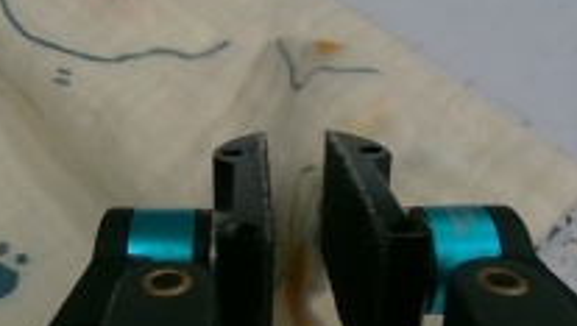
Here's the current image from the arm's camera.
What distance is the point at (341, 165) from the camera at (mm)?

about 94 millimeters

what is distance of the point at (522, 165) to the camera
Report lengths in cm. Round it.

about 16 centimeters

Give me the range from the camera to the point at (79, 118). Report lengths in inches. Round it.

about 6 inches

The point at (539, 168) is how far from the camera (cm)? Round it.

about 16 centimeters

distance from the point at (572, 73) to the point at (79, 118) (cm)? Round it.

about 14 centimeters

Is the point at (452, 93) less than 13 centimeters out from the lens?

no

